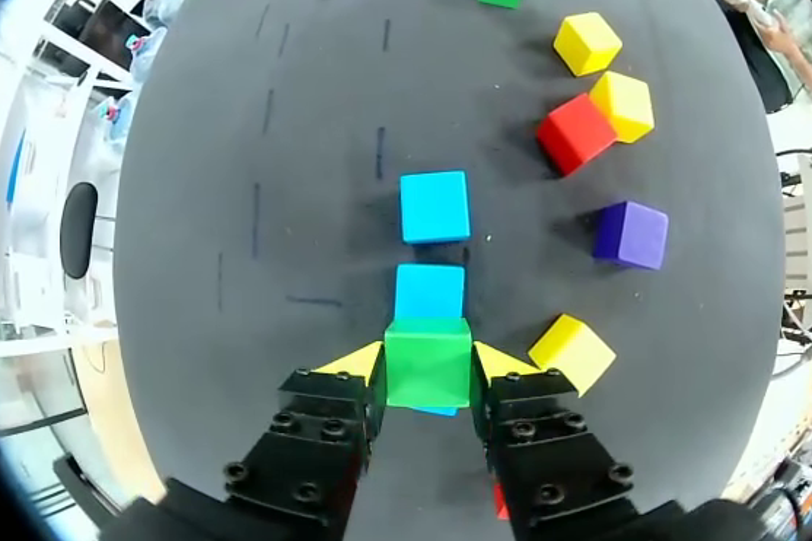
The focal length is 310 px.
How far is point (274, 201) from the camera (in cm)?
17.7
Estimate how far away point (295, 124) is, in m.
0.181
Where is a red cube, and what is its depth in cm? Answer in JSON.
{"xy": [576, 131], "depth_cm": 13.5}
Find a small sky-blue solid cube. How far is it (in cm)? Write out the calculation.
Pixel: (433, 197)
Endpoints: (432, 174), (437, 242)
Span in pixels = sqrt((437 - 432)**2 + (242 - 174)**2) = 68 px
Actual span ~ 3.1 cm
Depth = focal length * actual span / span in pixels = 310 * 3.1 / 68 = 14.1 cm
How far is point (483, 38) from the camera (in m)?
0.176
